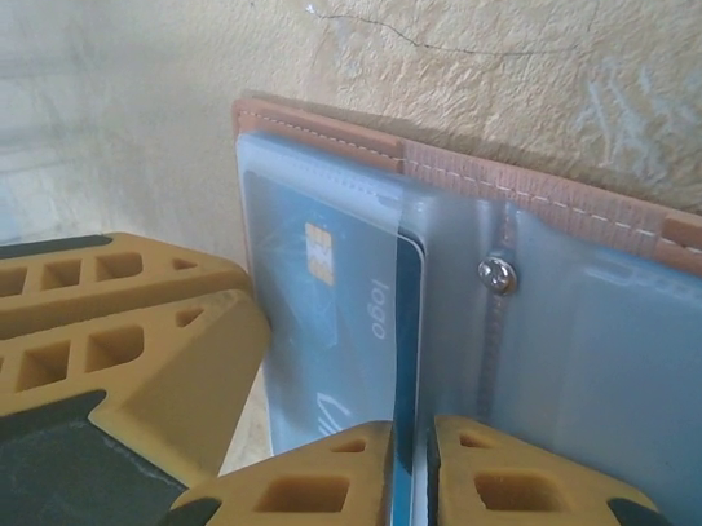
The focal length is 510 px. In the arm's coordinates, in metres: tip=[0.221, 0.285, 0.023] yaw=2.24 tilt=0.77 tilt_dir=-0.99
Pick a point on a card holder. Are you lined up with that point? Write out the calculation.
Card holder: pixel (667, 379)
Going straight down, the gripper lands at: (414, 440)
Error right in the picture: about 0.037 m
Error up in the picture: about 0.031 m
Picture right, in the arm's axes = (cos(yaw), sin(yaw)) = (cos(2.24), sin(2.24)) = (-0.620, 0.784)
Picture up, in the arm's axes = (-sin(yaw), cos(yaw)) = (-0.784, -0.620)
Move = error right * picture right + error up * picture up = 0.037 * (-0.620, 0.784) + 0.031 * (-0.784, -0.620) = (-0.047, 0.010) m
Target = tip + move = (0.221, 0.285) + (-0.047, 0.010) = (0.174, 0.295) m
Distance to move = sqrt((-0.047)^2 + 0.010^2) = 0.048 m
Lined up (within 0.02 m)? 0.048 >= 0.02, so no
